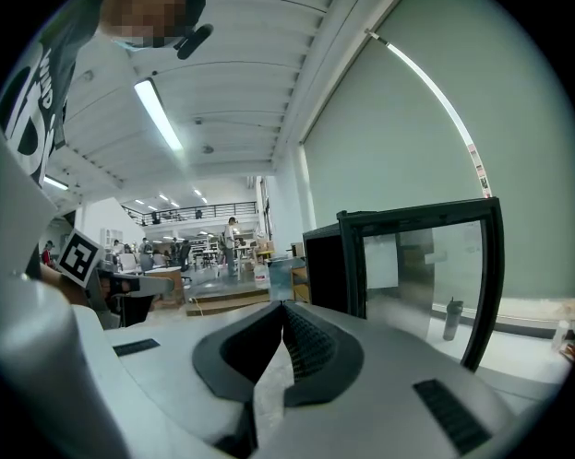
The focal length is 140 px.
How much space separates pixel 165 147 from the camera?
1.784 meters

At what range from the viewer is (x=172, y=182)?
8.162ft

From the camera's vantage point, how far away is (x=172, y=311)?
1.874m

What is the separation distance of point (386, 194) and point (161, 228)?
6931 millimetres

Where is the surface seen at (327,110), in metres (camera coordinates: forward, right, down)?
(1.361, 0.495, -1.469)

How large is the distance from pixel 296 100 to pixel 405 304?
7.359 feet

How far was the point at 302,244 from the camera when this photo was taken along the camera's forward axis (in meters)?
2.014

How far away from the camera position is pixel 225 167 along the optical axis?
280.1 centimetres

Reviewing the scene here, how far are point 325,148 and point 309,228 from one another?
3.528 feet

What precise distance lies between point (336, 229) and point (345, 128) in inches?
53.78

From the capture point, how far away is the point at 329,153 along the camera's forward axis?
148.4 cm

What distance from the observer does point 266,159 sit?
301.9cm

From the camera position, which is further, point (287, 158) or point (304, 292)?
point (287, 158)

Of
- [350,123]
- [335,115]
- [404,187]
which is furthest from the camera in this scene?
[335,115]

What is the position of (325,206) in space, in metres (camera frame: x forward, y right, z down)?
(1.717, 0.481, -0.287)

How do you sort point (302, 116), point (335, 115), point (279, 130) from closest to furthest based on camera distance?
point (335, 115) < point (302, 116) < point (279, 130)

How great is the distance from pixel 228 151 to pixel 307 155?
161.3 cm

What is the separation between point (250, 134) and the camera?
2.122m

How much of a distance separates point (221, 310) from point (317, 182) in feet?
8.186

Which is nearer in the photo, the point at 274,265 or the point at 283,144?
the point at 274,265

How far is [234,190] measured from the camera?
16.148 ft

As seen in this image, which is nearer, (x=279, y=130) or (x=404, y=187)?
(x=404, y=187)

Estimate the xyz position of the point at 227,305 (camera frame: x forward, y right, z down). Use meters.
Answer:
(2.083, -1.019, 1.305)
